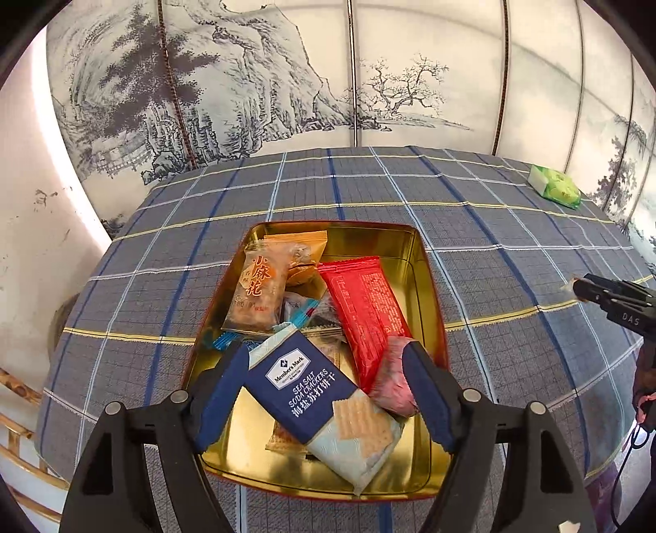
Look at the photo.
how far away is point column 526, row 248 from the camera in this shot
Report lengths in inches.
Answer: 11.3 in
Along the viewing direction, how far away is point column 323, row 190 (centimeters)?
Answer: 40.3 cm
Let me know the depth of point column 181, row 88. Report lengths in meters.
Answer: 0.452 m
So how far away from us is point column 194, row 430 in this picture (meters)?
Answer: 0.058 m
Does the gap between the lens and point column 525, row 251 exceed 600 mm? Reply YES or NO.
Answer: NO
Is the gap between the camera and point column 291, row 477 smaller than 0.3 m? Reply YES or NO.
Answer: YES
